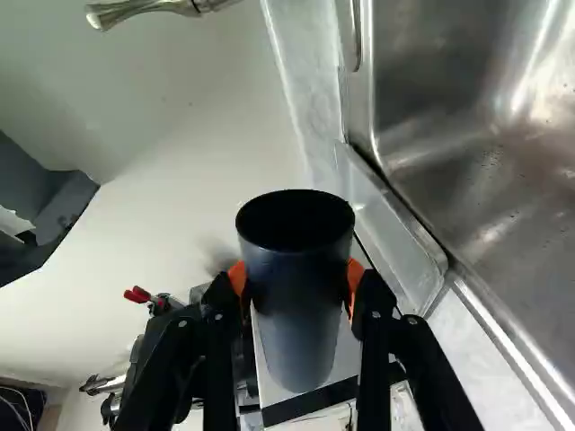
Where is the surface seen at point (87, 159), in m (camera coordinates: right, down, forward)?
(-0.403, -0.123, 0.407)

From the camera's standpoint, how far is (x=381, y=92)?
29.1 cm

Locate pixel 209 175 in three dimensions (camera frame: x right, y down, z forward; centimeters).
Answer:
(-19.7, -10.8, 48.9)

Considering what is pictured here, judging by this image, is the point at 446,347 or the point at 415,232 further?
the point at 446,347

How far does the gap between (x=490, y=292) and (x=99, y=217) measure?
2.373 feet

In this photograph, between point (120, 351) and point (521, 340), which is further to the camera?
point (120, 351)

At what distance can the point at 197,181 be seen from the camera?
0.492 meters

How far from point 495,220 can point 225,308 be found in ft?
1.013

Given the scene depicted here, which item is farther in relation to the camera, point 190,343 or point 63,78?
point 63,78

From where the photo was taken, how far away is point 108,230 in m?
0.529

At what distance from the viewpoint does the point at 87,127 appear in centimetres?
37.2

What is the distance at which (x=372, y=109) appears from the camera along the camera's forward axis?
308 mm

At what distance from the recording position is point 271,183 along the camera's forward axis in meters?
0.541

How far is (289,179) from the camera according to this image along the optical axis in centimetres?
54.3

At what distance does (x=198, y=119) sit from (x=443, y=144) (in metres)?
0.422

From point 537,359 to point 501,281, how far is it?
0.232ft

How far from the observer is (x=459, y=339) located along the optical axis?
0.924 feet
